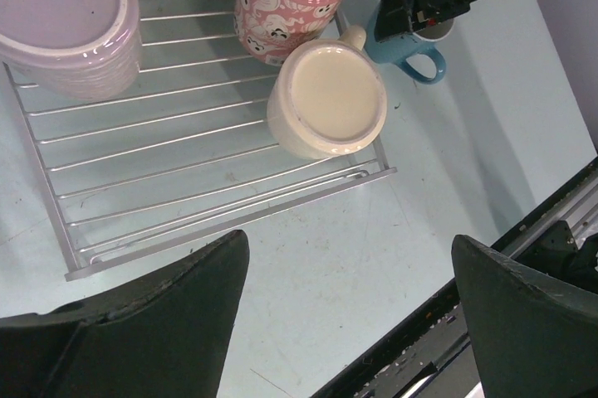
between the cream mug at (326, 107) and the dish rack at (164, 167), the one closer to the fingertips is the cream mug.
Measured against the patterned pink cup, the dish rack at (164, 167) falls to the left in the image.
For the dish rack at (164, 167) versus the patterned pink cup in the camera frame, the vertical direction is down.
